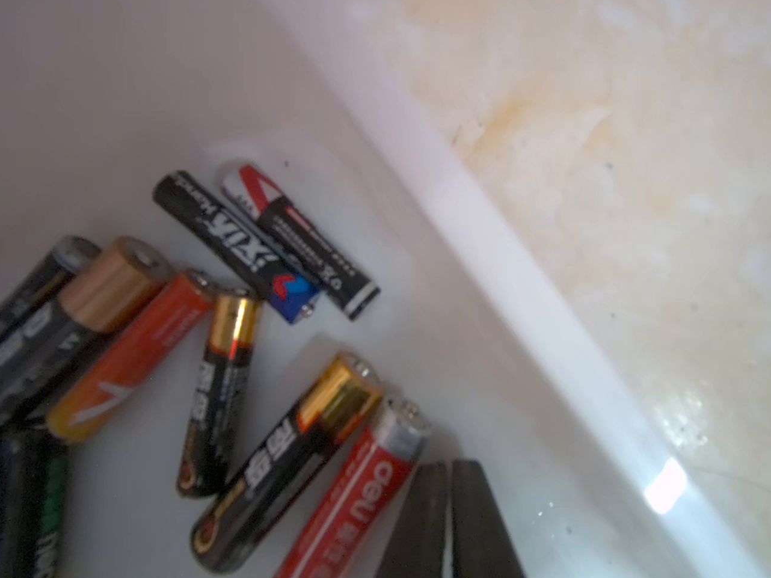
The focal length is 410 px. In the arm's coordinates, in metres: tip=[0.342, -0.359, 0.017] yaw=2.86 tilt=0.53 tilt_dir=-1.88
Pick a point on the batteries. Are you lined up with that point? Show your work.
Batteries: pixel (231, 391)
Where the gripper would land: (443, 482)
Gap right in the picture ~ -0.048 m
Gap up in the picture ~ 0.021 m
Picture right, in the arm's axes = (cos(yaw), sin(yaw)) = (cos(2.86), sin(2.86)) = (-0.961, 0.278)
Picture up, in the arm's axes = (-sin(yaw), cos(yaw)) = (-0.278, -0.961)
Move = gap right * picture right + gap up * picture up = -0.048 * (-0.961, 0.278) + 0.021 * (-0.278, -0.961) = (0.040, -0.034) m
New position = tip + move = (0.342, -0.359) + (0.040, -0.034) = (0.382, -0.393) m
Distance to move = sqrt(0.040**2 + (-0.034)**2) = 0.052 m
Lined up (within 0.02 m)? 0.052 >= 0.02, so no
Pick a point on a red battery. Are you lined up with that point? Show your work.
Red battery: pixel (355, 504)
Where the gripper would land: (443, 482)
Gap right in the picture ~ -0.019 m
Gap up in the picture ~ 0.000 m
Picture right, in the arm's axes = (cos(yaw), sin(yaw)) = (cos(2.86), sin(2.86)) = (-0.961, 0.278)
Picture up, in the arm's axes = (-sin(yaw), cos(yaw)) = (-0.278, -0.961)
Move = gap right * picture right + gap up * picture up = -0.019 * (-0.961, 0.278) + 0.000 * (-0.278, -0.961) = (0.018, -0.005) m
New position = tip + move = (0.342, -0.359) + (0.018, -0.005) = (0.360, -0.364) m
Distance to move = sqrt(0.018**2 + (-0.005)**2) = 0.019 m
Lined up (within 0.02 m)? 0.019 < 0.02, so yes
